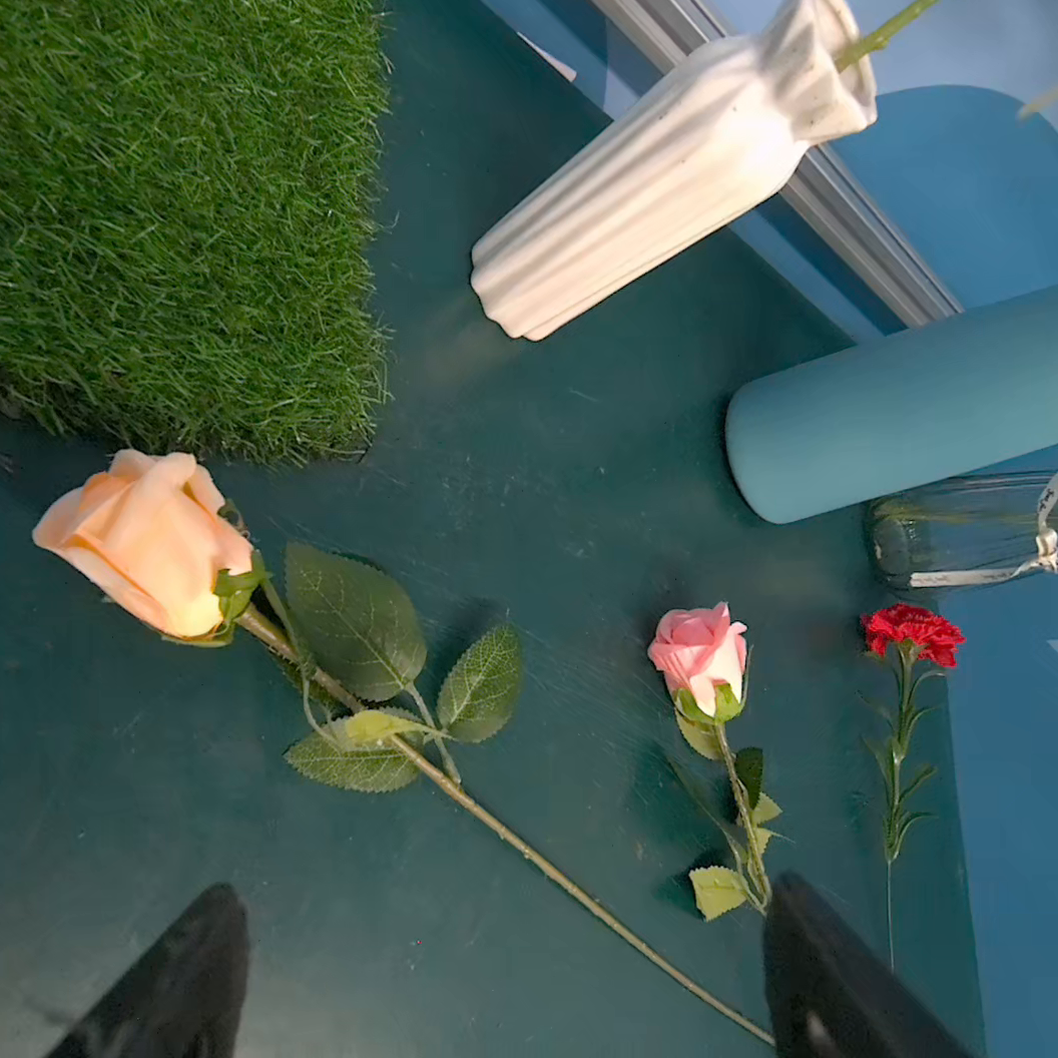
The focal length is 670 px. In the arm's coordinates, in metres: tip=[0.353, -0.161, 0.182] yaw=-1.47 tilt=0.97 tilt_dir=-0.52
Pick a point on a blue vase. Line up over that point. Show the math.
Blue vase: pixel (955, 396)
Going straight down, the gripper lands at: (176, 783)
Gap right in the image ~ 0.330 m
Gap up in the image ~ 0.170 m
Image right, in the arm's axes = (cos(yaw), sin(yaw)) = (cos(-1.47), sin(-1.47)) = (0.101, -0.995)
Image up, in the arm's axes = (-sin(yaw), cos(yaw)) = (0.995, 0.101)
Move = gap right * image right + gap up * image up = 0.330 * (0.101, -0.995) + 0.170 * (0.995, 0.101) = (0.202, -0.311) m
New position = tip + move = (0.353, -0.161) + (0.202, -0.311) = (0.555, -0.472) m
Length of the move = sqrt(0.202**2 + (-0.311)**2) = 0.371 m
Lined up already (within 0.02 m)? 0.371 >= 0.02, so no
